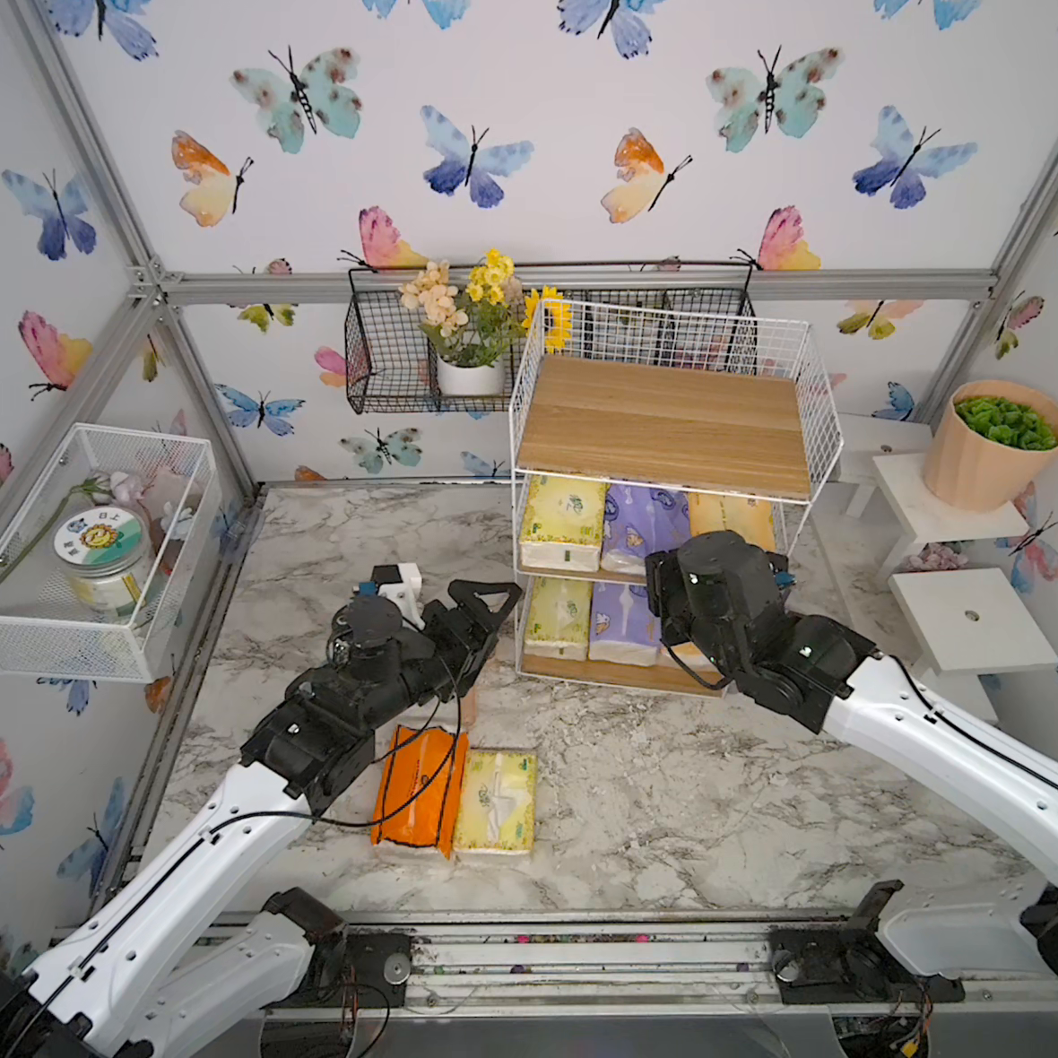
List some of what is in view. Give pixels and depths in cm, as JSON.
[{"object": "artificial flowers in white pot", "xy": [472, 341], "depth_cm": 93.9}, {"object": "pink pot with green plant", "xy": [992, 443], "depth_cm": 78.8}]
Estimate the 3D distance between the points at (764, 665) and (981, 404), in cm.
52.9
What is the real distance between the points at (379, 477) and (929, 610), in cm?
91.8
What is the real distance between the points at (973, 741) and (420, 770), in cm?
58.6
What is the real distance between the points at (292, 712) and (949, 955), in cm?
59.2
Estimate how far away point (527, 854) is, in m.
0.802
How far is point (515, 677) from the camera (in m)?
0.989
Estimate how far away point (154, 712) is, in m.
0.993
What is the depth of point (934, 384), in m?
1.091
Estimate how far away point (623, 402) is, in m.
0.753
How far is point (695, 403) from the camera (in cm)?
75.3
